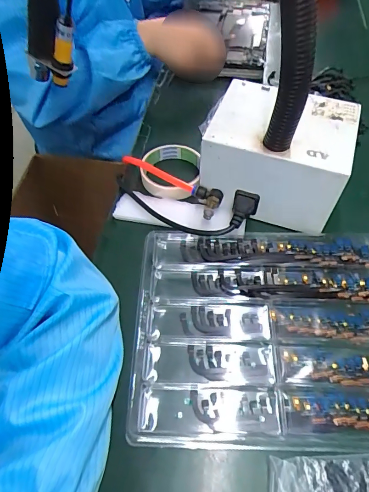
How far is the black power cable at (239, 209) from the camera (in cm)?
42.8
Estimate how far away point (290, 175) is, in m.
0.380
